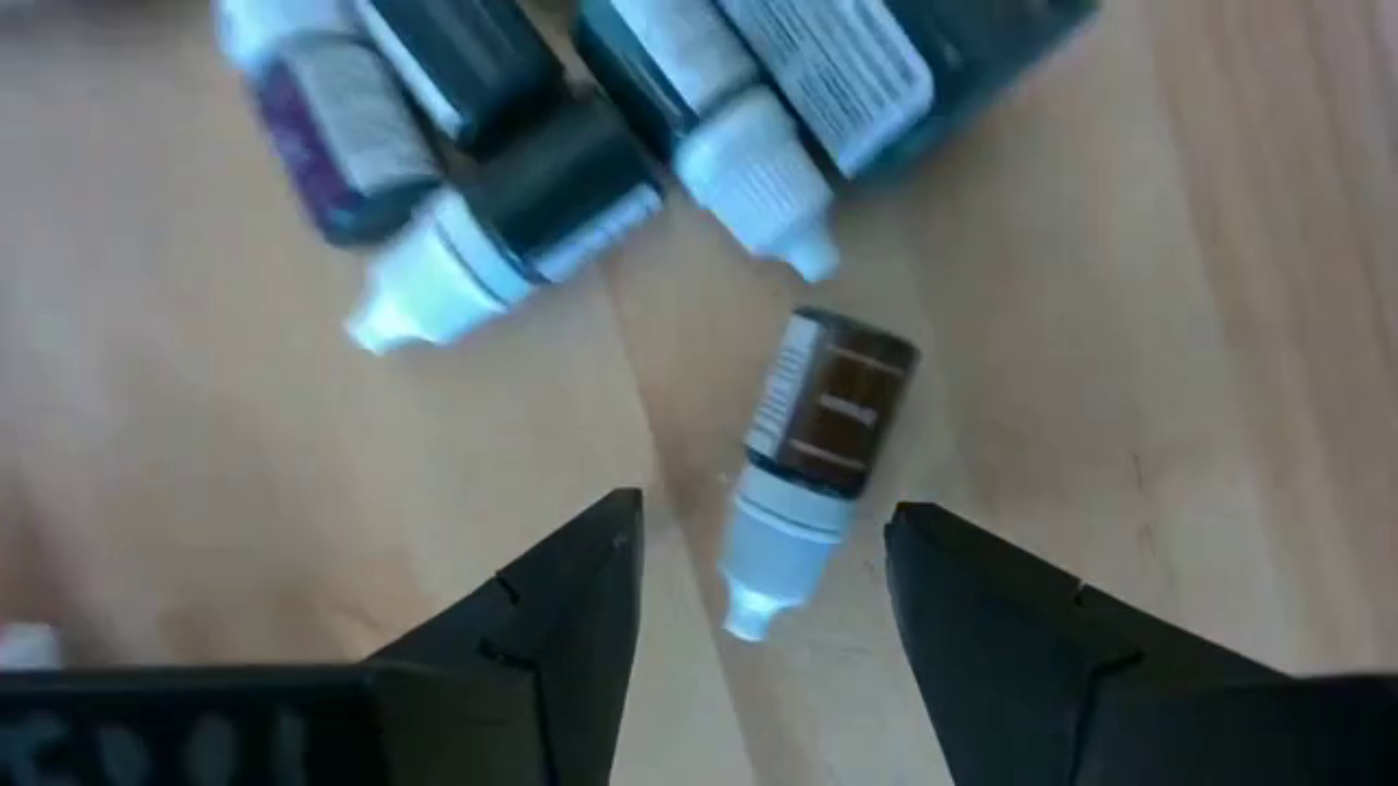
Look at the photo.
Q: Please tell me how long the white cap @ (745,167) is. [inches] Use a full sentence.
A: The true length of the white cap @ (745,167), not its pixel size, is 1.0 inches.
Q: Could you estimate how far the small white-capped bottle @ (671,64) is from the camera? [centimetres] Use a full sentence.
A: In camera coordinates, the small white-capped bottle @ (671,64) has a depth of 8.8 centimetres.
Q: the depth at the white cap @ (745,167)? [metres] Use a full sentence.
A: The white cap @ (745,167) lies at roughly 0.091 metres from the camera.
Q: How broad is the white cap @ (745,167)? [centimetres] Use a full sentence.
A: From the image, the width of the white cap @ (745,167) is estimated at 1.4 centimetres.
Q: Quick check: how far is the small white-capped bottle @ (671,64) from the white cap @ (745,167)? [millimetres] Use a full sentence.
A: The 3D distance between the small white-capped bottle @ (671,64) and the white cap @ (745,167) comes to 16 millimetres.
